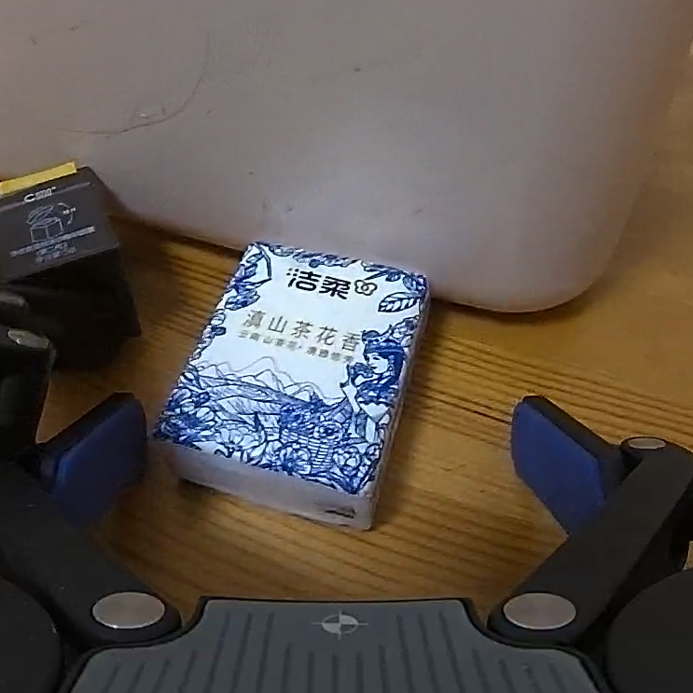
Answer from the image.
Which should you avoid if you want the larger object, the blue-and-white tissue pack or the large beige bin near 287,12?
the blue-and-white tissue pack

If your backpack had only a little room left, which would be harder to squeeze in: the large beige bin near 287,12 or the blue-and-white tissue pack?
the large beige bin

